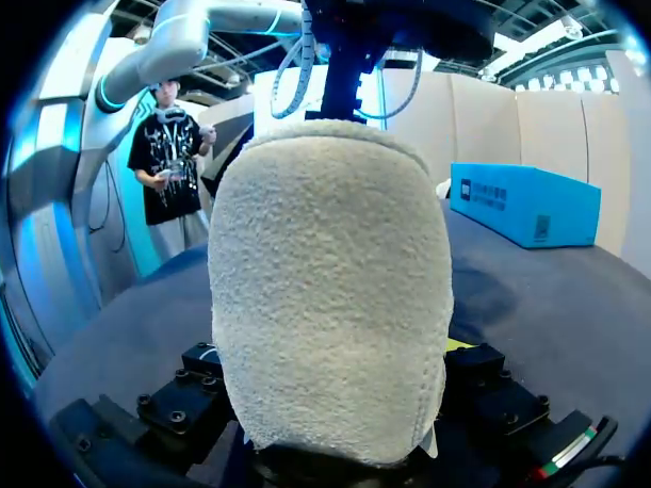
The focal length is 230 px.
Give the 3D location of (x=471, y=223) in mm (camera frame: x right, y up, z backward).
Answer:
(332, 51, -434)

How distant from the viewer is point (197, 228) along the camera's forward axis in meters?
1.238

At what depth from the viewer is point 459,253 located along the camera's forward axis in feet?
0.941

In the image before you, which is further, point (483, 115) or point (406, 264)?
point (483, 115)

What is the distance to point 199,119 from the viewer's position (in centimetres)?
219.1

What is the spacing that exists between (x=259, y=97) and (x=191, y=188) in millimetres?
996

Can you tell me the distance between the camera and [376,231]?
0.155 ft

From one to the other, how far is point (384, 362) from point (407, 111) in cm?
209.3

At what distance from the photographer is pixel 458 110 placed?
150.3 cm

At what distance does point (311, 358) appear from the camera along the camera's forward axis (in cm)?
4.4

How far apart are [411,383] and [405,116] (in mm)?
2075

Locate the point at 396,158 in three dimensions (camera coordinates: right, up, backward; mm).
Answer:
(17, 21, -49)

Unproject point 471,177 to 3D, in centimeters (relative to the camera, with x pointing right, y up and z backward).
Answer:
(35.4, 16.8, -44.9)

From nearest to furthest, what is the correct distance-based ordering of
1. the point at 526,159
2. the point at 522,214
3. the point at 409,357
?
the point at 409,357, the point at 522,214, the point at 526,159

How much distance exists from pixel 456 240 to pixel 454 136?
1.832 m

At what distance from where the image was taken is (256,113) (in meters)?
1.584

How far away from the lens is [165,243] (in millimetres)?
1026

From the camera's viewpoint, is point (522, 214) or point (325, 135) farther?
point (522, 214)

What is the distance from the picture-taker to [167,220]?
39.77 inches

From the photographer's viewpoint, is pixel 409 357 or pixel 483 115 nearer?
pixel 409 357

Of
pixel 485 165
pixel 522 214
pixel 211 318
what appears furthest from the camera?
pixel 485 165

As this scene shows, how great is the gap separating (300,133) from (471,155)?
7.206ft

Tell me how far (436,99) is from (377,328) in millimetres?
2197
